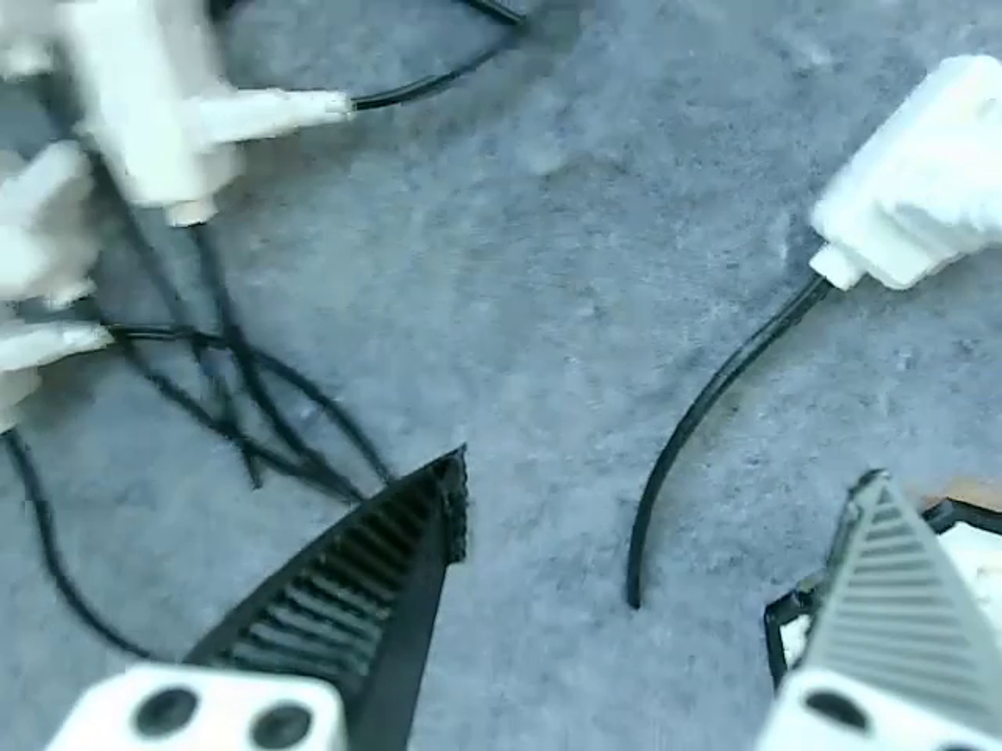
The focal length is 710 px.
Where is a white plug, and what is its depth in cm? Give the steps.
Pixel: (913, 204)
Endpoints: (906, 102), (906, 288)
Span in pixels = 288 - 102 = 186 px
Real span ~ 4.4 cm
Depth = focal length * real span / span in pixels = 710 * 4.4 / 186 = 16.8 cm
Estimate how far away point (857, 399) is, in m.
0.206
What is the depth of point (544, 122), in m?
0.189
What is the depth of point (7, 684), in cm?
30.4
